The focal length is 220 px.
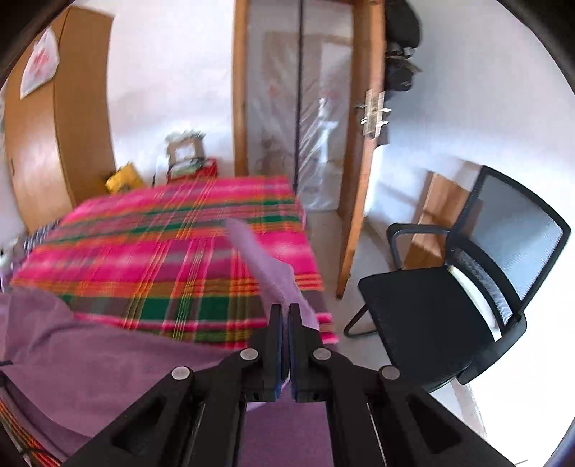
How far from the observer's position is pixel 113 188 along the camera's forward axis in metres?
1.155

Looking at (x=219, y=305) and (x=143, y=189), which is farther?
(x=143, y=189)

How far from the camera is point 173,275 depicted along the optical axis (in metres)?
0.285

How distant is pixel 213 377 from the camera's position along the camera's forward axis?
6.6 centimetres

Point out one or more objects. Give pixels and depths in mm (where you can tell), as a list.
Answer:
- plastic-covered doorway [298,119]: 1472 mm
- wooden door [359,180]: 777 mm
- black mesh office chair [449,305]

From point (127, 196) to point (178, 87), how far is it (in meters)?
1.001

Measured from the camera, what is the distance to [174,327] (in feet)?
0.718

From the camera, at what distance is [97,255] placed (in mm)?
318

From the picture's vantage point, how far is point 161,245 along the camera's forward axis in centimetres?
34.2

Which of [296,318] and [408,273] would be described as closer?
[296,318]

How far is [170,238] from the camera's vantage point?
361 mm

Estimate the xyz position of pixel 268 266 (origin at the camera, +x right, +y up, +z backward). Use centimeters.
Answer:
(-1.2, -1.0, -16.5)

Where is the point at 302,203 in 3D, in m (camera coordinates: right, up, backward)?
(0.148, 0.432, -1.929)

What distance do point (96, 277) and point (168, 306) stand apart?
17.8 cm

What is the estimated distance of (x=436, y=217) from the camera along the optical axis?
854 millimetres

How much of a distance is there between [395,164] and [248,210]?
1.154 meters

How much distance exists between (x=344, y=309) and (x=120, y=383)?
106.7 cm

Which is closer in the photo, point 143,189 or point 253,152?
point 143,189
